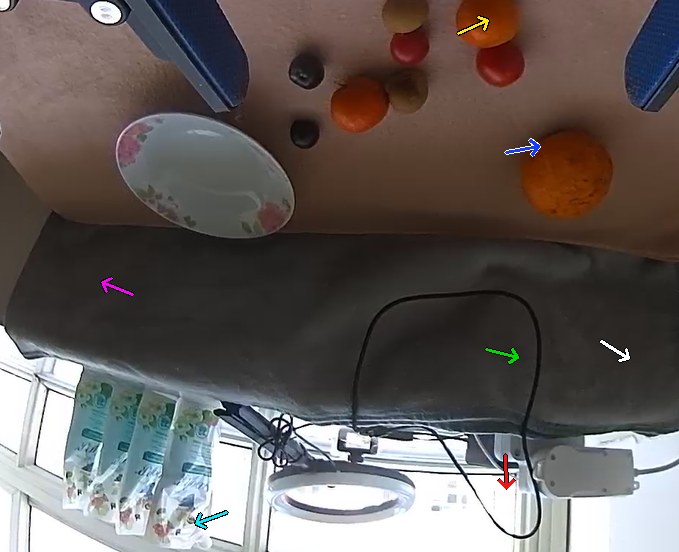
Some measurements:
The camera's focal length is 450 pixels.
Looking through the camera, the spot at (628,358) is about 35.7 centimetres away.
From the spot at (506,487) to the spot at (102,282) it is 103.6 centimetres.
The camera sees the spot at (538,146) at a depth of 30.0 centimetres.
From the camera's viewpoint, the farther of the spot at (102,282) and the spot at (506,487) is the spot at (506,487).
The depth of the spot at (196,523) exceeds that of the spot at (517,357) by 20.8 centimetres.
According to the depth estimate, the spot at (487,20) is 21.0 centimetres from the camera.
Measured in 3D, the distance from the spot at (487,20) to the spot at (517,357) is 27.6 centimetres.
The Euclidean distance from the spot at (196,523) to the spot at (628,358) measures 60.8 centimetres.
